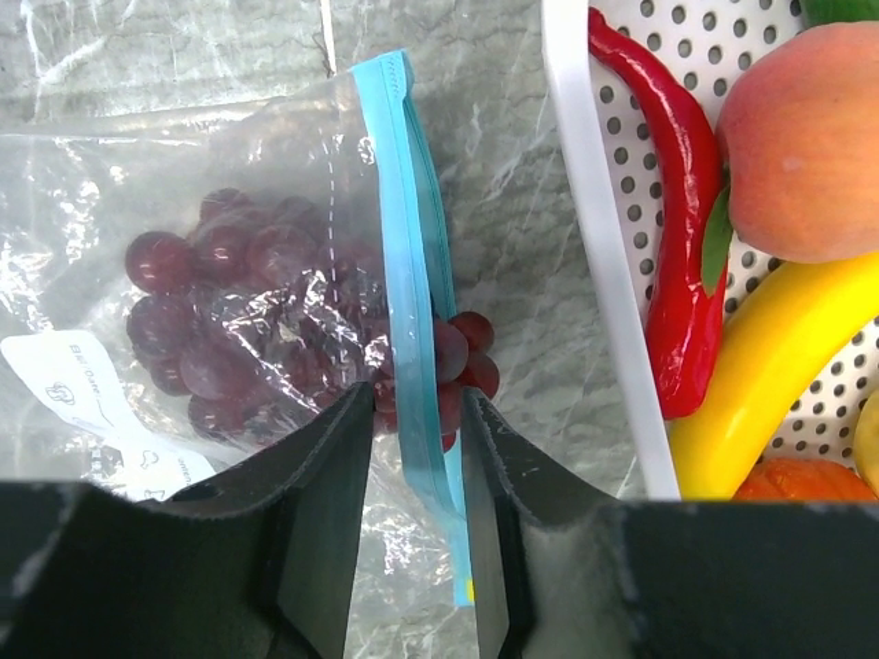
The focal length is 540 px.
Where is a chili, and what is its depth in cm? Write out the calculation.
Location: (684, 316)
Edges: (645, 47), (708, 379)
Span in pixels = √((708 - 645)² + (379 - 47)²) = 338 px
Physical span ≈ 12.7 cm
Distance from the camera = focal length · physical span / span in pixels = 540 · 12.7 / 338 = 20.3 cm
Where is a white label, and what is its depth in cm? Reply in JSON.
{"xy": [65, 367], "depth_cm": 17.2}
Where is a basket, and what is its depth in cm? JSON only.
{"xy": [706, 40], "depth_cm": 20.0}
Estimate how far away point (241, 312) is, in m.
0.162
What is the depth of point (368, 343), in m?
0.160
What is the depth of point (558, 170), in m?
0.218
